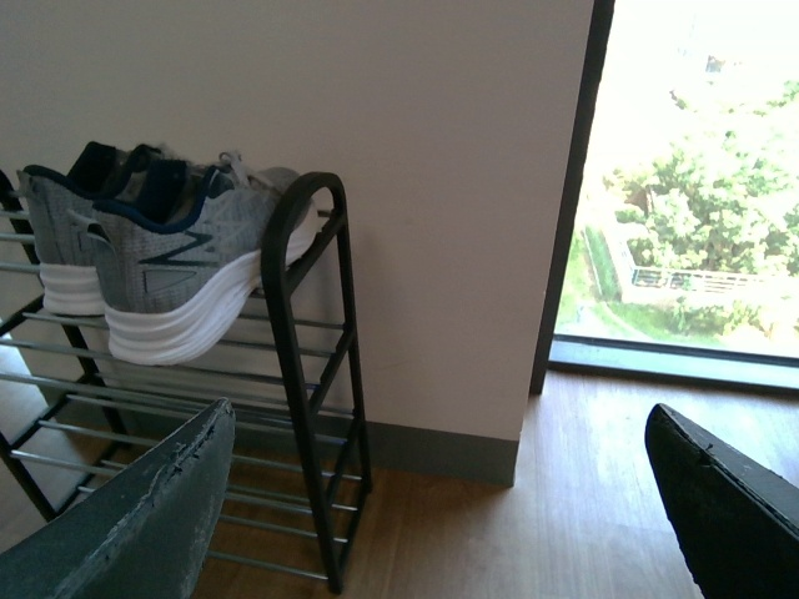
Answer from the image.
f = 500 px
Input: Find the distance between the sneaker at column 179, row 271 and the camera. [m] A rough figure will do.
Output: 0.36 metres
Input: Looking at the gripper, is the sneaker at column 179, row 271 off to its left or its right?
Output: Left
